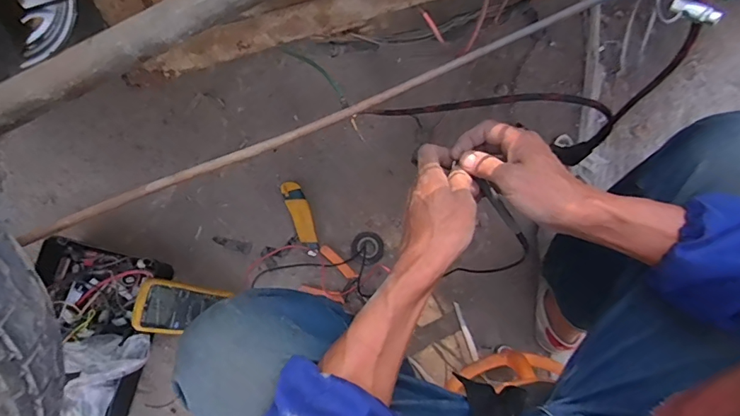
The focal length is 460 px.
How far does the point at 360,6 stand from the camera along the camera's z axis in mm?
387

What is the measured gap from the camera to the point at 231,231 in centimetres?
91.3

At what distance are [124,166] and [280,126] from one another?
12.84 inches

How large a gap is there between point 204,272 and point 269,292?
1.721 feet

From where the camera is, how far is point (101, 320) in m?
0.82

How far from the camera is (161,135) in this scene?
97.3cm

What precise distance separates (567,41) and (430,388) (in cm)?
88.8

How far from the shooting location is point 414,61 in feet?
3.29

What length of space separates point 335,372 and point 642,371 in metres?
0.33

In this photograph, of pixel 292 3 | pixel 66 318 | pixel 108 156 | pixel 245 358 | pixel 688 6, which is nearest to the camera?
pixel 688 6

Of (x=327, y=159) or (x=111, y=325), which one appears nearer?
(x=111, y=325)

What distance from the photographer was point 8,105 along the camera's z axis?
0.27 metres

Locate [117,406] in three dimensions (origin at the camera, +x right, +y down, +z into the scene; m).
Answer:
(-0.449, 0.353, 0.817)

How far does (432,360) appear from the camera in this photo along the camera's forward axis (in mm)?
858

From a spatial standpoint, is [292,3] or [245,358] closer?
[292,3]

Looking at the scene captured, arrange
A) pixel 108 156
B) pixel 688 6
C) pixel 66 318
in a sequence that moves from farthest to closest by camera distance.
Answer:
pixel 108 156 → pixel 66 318 → pixel 688 6

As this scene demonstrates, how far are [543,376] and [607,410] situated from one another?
34.2 cm

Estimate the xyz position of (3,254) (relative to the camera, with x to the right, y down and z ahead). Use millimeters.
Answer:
(-179, 23, 224)

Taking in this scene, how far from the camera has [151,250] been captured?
36.31 inches

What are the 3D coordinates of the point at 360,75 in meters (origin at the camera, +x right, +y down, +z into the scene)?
(-0.021, -0.290, 1.002)

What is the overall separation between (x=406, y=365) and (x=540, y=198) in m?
0.46

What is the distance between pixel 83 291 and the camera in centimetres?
84.0

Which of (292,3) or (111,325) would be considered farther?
(111,325)
